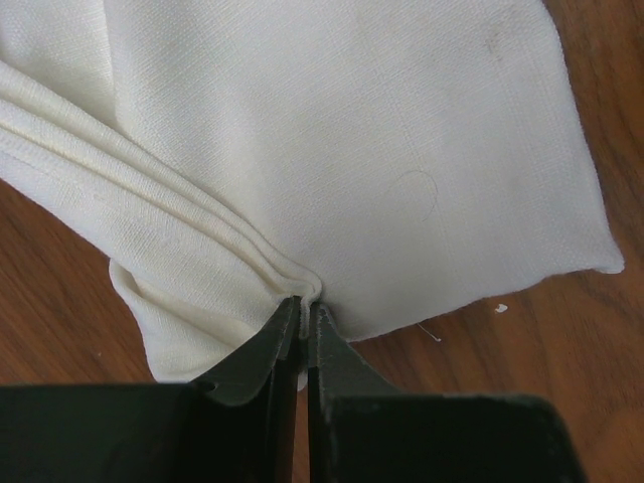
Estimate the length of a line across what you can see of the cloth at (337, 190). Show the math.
Physical size ≈ 18.9 cm
Endpoints: (18, 190), (599, 190)
Size in the image = 599 - 18 = 581 px
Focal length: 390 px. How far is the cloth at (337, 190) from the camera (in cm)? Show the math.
Distance from the camera = focal length × physical size / size in the image = 390 × 18.9 / 581 = 12.7 cm
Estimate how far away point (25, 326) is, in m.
0.190
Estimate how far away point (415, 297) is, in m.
0.140
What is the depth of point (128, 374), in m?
0.188
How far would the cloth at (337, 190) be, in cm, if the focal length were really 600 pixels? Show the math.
Distance from the camera = focal length × physical size / size in the image = 600 × 18.9 / 581 = 19.5 cm
